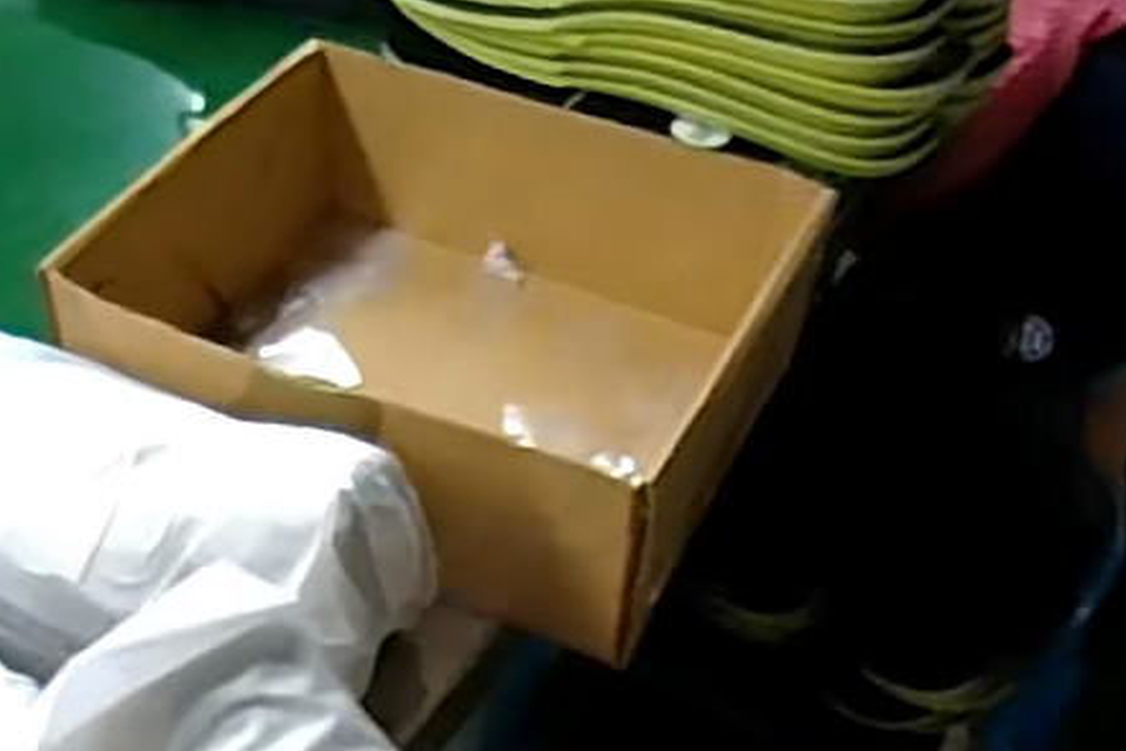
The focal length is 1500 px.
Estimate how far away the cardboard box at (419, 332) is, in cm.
65.2
